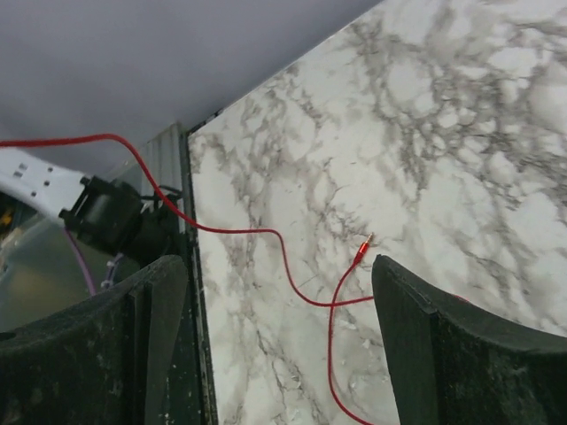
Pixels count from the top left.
[INFO] the point at 559,284 vs the point at 58,286 nearer: the point at 559,284
[INFO] direct distance the point at 42,134–the point at 57,201: 0.344 meters
[INFO] which nearer the point at 42,134 or the point at 57,201: the point at 57,201
[INFO] the point at 390,21 distance from lens: 0.577 meters
[INFO] sensor-to-point at 128,326 distance: 0.097 meters
[INFO] Euclidean distance the point at 559,284 to the point at 58,286: 0.740 meters
[INFO] estimated depth of the point at 558,219: 0.321 meters
[INFO] spatial distance the point at 558,219 to the point at 128,326: 0.355 meters
